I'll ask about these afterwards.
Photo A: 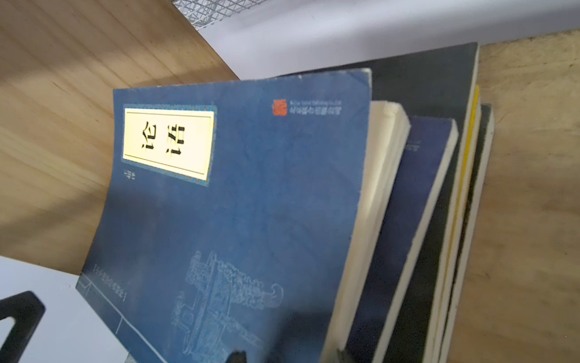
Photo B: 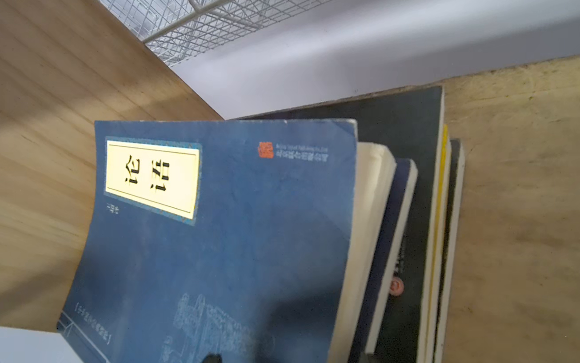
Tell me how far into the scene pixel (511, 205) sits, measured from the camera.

Somewhere near 5.5 inches.

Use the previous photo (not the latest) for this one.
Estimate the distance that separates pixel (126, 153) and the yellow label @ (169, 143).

Estimated: 1.9 inches.

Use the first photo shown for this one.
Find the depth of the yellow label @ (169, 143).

Roughly 6.6 inches from the viewpoint.

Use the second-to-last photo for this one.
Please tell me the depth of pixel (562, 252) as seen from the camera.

Approximately 4.7 inches.

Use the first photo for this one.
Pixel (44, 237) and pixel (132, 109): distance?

Roughly 3.7 inches in a straight line.

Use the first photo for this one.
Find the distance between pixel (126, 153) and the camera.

7.7 inches, roughly.

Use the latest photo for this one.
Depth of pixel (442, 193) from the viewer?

I'd say 5.0 inches.

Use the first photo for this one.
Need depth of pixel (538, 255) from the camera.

Roughly 4.8 inches from the viewpoint.

